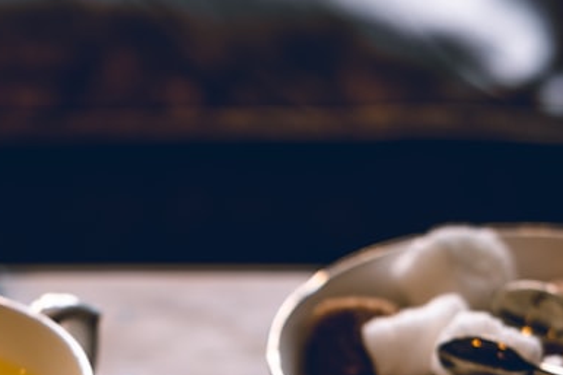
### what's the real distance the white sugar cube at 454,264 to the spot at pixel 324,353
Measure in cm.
~3.6 cm

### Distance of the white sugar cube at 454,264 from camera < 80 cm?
Yes

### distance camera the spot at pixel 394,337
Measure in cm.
Looks like 42.8 cm.

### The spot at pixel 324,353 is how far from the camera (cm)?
44.0 cm or so.

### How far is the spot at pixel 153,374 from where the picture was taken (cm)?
Somewhere near 53.4 cm.

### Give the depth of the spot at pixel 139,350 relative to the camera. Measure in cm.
Close to 54.4 cm.

